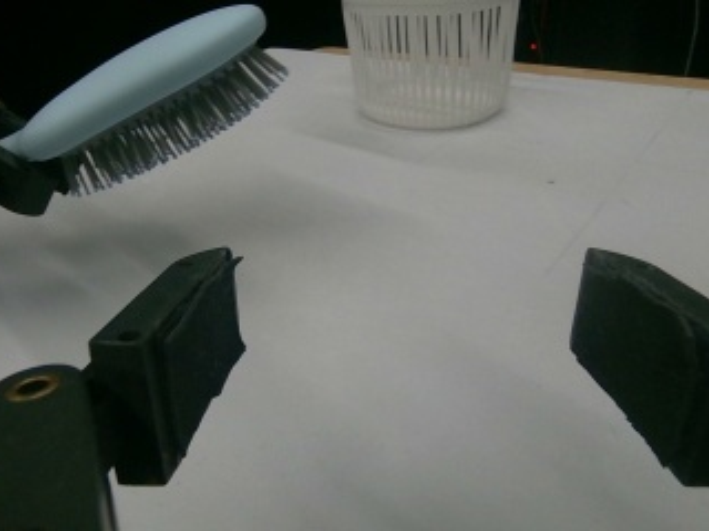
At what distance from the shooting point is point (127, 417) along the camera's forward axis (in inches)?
2.68

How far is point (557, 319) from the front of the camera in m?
0.192

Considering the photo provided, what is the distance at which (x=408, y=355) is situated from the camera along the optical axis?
0.611 feet

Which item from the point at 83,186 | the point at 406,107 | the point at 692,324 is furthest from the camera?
the point at 406,107

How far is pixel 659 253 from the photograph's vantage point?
0.712 ft

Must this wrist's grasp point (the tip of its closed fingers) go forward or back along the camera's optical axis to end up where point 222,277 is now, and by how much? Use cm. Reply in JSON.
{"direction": "back", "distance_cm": 2.2}

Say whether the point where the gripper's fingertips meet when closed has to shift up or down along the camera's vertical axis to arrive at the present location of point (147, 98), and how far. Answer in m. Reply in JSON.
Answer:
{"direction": "up", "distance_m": 0.075}

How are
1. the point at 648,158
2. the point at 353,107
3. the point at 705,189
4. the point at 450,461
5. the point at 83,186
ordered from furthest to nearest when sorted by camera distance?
the point at 353,107 > the point at 648,158 > the point at 705,189 > the point at 83,186 > the point at 450,461

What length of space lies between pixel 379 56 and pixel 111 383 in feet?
1.073

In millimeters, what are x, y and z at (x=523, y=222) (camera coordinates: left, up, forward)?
(-89, 23, 250)

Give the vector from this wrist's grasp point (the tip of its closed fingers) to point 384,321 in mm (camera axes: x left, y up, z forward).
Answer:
(-1, -17, 91)

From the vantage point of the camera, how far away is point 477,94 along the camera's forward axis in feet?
1.136

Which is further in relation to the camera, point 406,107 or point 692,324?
point 406,107

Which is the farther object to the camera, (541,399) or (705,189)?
(705,189)

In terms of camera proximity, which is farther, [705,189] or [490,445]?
[705,189]

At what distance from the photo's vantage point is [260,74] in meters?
0.213

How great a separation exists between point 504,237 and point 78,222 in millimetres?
259

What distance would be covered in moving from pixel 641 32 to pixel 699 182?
1.429 meters

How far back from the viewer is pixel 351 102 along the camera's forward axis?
1.437 feet

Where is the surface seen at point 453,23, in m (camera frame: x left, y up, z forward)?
(-0.064, 0.157, 0.309)

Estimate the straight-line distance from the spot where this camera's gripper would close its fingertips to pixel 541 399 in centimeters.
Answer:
8.3

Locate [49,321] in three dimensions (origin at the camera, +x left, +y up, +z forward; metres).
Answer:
(0.143, -0.027, 0.229)

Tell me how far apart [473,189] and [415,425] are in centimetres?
16.7

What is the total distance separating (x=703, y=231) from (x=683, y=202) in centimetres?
2.7

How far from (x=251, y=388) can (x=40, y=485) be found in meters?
0.135

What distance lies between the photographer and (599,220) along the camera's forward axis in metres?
0.243

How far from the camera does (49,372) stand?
67 mm
